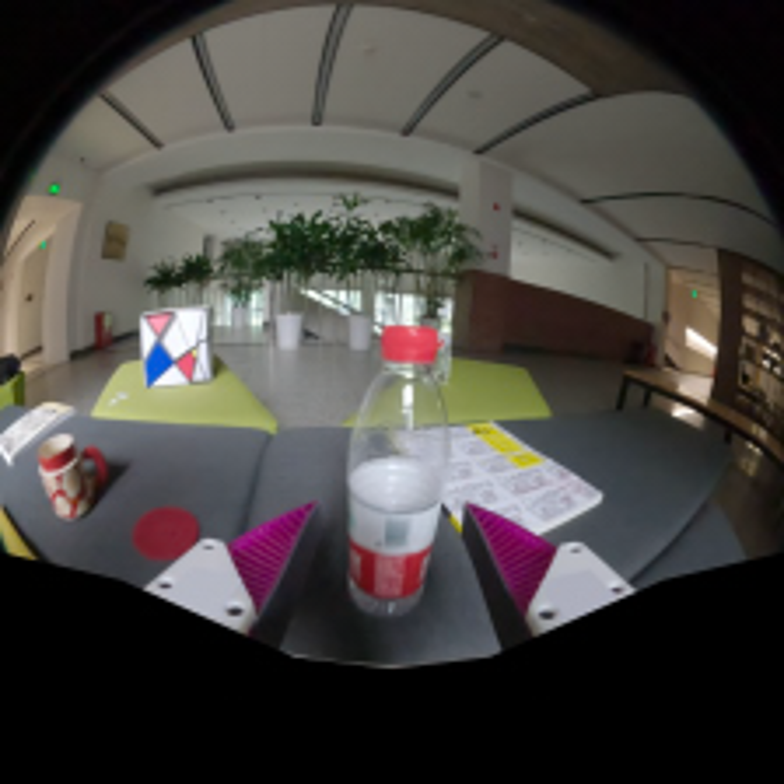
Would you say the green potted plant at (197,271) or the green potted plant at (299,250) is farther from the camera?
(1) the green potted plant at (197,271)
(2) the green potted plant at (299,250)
(1)
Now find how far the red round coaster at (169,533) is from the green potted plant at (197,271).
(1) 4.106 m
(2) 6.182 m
(2)
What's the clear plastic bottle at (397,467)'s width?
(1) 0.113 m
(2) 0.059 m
(2)
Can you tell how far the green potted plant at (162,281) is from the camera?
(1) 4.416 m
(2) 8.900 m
(1)
